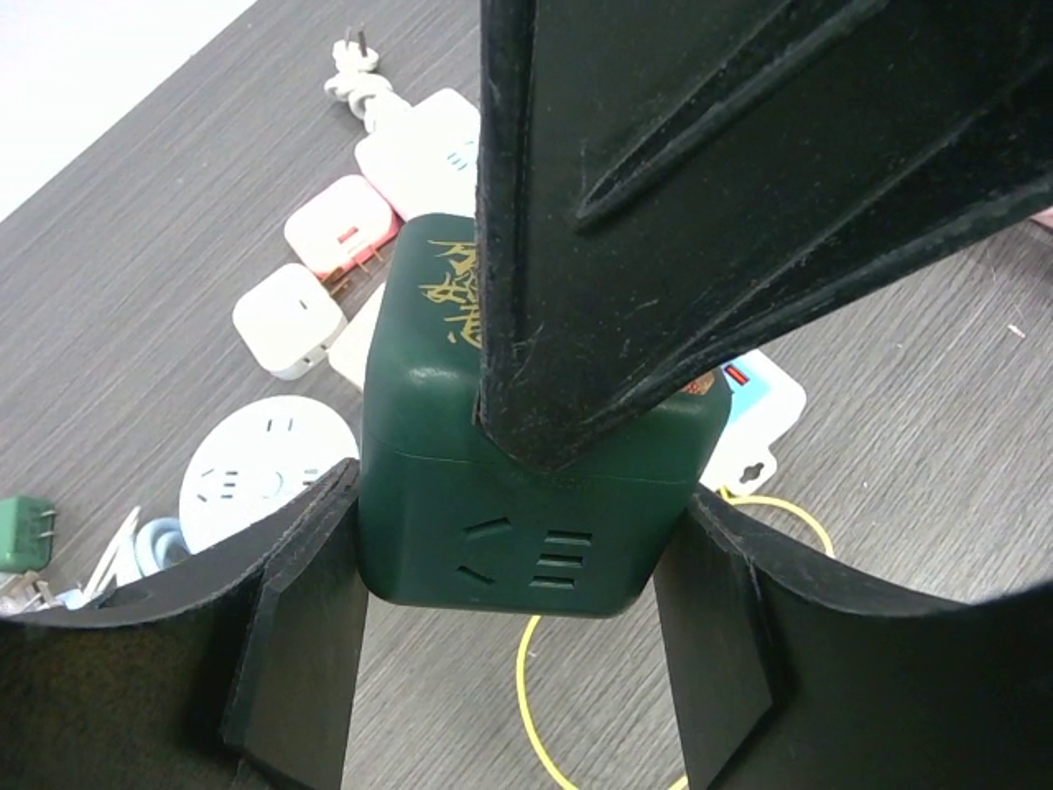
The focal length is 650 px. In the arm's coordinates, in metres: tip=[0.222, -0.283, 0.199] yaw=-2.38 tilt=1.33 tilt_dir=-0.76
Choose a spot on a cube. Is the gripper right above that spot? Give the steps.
Cube: pixel (527, 478)
Spot straight below the gripper: (513, 477)
Error right in the picture: about 0.012 m
Error up in the picture: about -0.016 m
Picture right, in the arm's axes = (cos(yaw), sin(yaw)) = (cos(-2.38), sin(-2.38)) = (-0.724, -0.690)
Picture up, in the arm's axes = (-sin(yaw), cos(yaw)) = (0.690, -0.724)
Move = error right * picture right + error up * picture up = 0.012 * (-0.724, -0.690) + (-0.016) * (0.690, -0.724) = (-0.020, 0.003) m
New position = tip + move = (0.222, -0.283) + (-0.020, 0.003) = (0.202, -0.280) m
Distance to move = sqrt((-0.020)^2 + 0.003^2) = 0.02022 m
Lined up (within 0.02 m)? 0.02022 >= 0.02, so no
